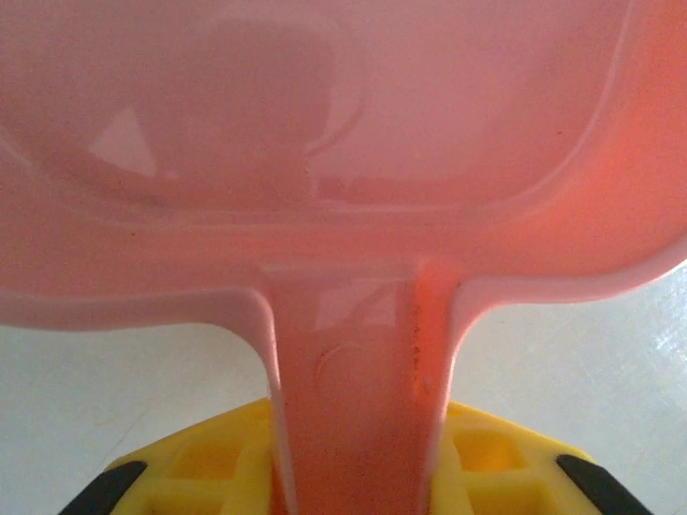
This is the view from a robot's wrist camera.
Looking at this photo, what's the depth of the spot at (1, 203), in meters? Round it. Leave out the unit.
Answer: 0.08
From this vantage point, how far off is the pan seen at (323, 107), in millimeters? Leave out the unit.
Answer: 92
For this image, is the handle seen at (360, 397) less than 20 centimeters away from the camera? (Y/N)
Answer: Y
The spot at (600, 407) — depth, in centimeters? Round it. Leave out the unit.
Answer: 15
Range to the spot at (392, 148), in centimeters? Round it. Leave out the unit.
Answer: 10
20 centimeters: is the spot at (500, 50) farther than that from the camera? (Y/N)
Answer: N
